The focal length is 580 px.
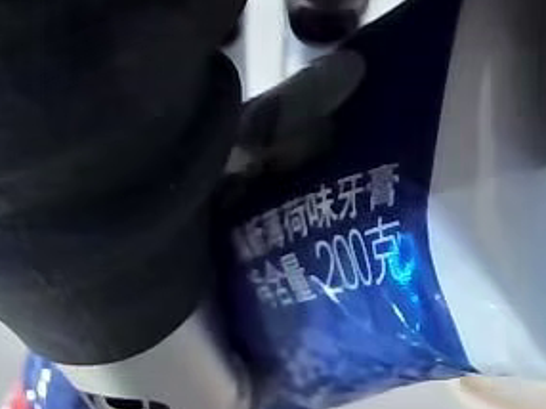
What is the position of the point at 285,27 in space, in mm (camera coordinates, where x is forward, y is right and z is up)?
(123, 3, 37)

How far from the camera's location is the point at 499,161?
82 mm

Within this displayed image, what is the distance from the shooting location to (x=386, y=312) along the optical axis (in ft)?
0.305

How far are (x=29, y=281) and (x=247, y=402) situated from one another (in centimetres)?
5.1

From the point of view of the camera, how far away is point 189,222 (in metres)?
0.076

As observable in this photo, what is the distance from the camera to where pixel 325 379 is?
0.336 feet

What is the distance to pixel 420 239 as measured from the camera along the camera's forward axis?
8.6cm

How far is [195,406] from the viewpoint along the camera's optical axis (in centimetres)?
9.7

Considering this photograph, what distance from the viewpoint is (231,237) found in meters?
0.097

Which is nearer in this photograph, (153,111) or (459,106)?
(153,111)

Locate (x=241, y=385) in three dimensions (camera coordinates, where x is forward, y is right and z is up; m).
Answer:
(0.102, -0.006, -0.033)

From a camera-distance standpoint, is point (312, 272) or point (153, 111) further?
point (312, 272)

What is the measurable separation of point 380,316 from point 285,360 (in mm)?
20

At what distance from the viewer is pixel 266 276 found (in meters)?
0.098

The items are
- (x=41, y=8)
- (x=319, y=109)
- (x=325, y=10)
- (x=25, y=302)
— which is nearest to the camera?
(x=41, y=8)

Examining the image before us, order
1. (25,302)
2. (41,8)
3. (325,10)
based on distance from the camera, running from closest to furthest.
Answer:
(41,8) → (25,302) → (325,10)

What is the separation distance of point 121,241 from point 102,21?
0.082 ft

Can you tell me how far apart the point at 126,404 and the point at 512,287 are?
63mm

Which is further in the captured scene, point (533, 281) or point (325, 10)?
point (325, 10)

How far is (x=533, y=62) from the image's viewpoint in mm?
80

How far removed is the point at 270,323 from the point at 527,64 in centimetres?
5.7

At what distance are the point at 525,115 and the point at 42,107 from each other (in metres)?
0.063

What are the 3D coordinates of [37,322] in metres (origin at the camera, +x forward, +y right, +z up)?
(0.076, -0.032, -0.016)
